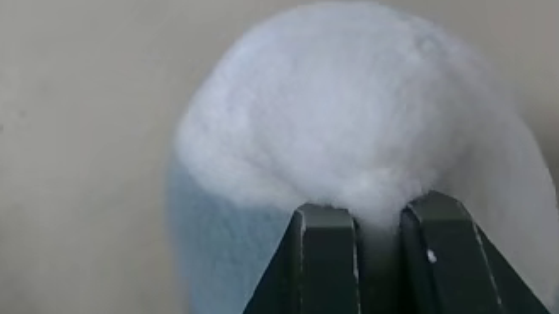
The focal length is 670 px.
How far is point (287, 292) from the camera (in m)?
0.073
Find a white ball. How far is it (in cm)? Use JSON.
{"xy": [359, 116], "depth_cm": 9.5}
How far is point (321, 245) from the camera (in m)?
0.079
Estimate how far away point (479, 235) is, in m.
0.081
